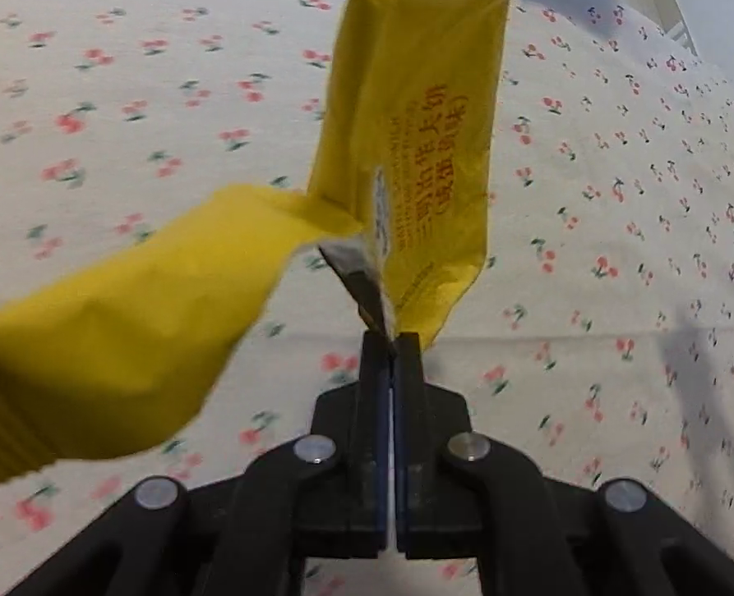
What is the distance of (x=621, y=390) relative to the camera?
230 mm

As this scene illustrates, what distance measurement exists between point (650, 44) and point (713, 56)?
0.985 meters

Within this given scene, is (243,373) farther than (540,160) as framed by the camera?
No

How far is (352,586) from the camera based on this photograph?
16.2cm

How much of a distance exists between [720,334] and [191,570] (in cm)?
33.4

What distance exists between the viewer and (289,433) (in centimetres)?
17.5

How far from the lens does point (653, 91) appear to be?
347mm

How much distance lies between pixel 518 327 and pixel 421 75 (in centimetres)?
16.0

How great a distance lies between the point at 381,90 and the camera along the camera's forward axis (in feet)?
0.252

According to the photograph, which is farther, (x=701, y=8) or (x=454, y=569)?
(x=701, y=8)

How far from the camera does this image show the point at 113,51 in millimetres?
201

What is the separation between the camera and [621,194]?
28.3 centimetres

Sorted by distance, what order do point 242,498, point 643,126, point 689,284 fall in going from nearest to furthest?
point 242,498
point 689,284
point 643,126

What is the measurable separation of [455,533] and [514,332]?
0.161 metres

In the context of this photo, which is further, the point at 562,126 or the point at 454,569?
the point at 562,126

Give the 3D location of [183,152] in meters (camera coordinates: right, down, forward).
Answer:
(-0.078, -0.059, 0.197)

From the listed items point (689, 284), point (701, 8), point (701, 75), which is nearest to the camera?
point (689, 284)

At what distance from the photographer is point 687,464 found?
22.9 centimetres

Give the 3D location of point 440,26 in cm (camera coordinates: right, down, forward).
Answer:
(1.2, -4.6, 7.7)

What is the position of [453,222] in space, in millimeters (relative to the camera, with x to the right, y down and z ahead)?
(22, -19, 129)

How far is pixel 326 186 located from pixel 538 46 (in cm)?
29.3

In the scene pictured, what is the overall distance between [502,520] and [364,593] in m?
0.125

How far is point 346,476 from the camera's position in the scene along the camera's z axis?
0.081m
